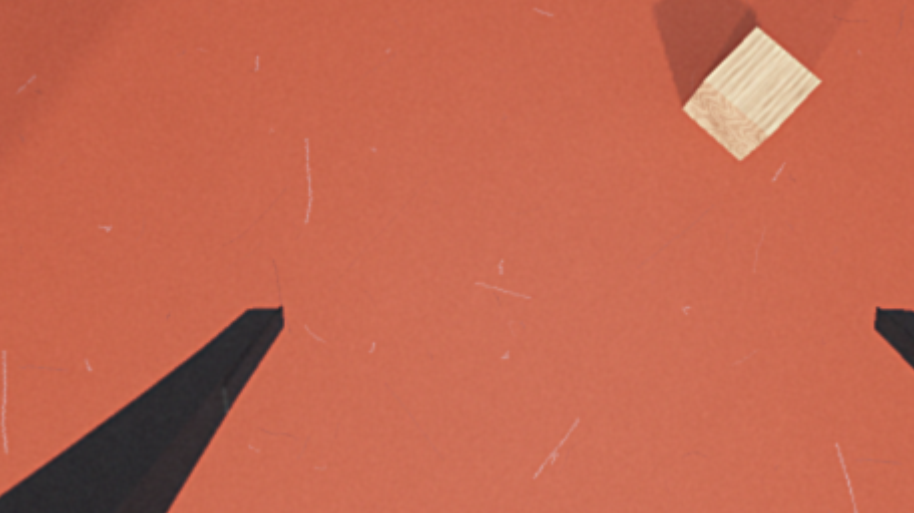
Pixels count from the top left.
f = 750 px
fingers to the block at pixel <750, 95> forward along the tool axis: 14.4 cm
TCP correction for the block at pixel <750, 95>: 7.3 cm to the right; 1.8 cm up
the surface at <431, 259> approach depth from fingertips: 13.4 cm
gripper translation to the surface at <219, 115>: 12.8 cm to the left; 0.7 cm up; 15.8 cm forward
the surface at <431, 259> lateral side relative to the gripper: Left
